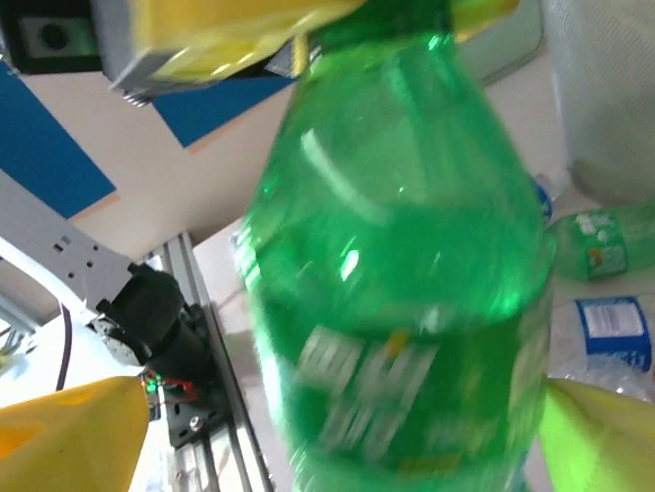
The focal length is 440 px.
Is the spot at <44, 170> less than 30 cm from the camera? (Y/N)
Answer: N
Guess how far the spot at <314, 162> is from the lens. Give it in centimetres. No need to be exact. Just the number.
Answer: 7
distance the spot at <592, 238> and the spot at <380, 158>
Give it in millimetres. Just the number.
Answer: 372
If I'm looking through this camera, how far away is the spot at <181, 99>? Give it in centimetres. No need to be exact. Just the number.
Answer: 67
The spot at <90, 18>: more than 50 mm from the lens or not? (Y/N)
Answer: Y
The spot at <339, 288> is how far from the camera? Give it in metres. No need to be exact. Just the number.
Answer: 0.07
